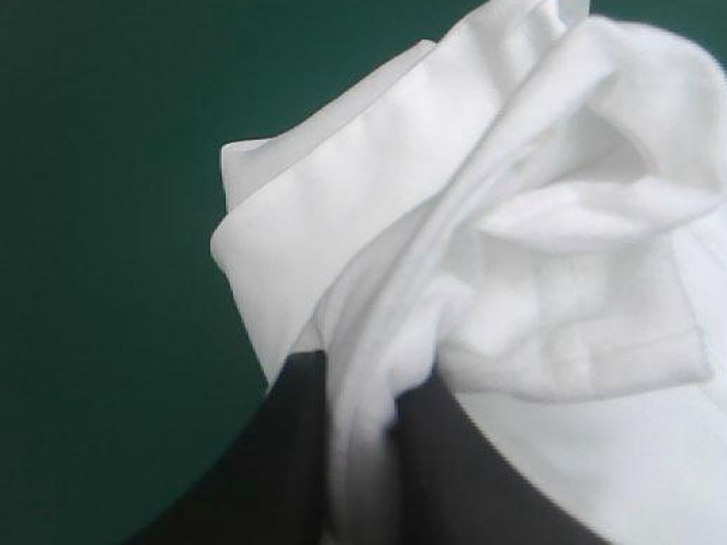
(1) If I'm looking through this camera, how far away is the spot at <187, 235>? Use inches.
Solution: 12.1 in
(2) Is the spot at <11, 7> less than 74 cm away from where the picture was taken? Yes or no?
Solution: yes
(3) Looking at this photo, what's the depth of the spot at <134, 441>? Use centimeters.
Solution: 29.9 cm
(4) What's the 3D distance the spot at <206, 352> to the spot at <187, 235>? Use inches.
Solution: 2.1 in
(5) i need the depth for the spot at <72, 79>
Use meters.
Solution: 0.362 m
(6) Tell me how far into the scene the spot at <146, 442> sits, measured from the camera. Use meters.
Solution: 0.296 m
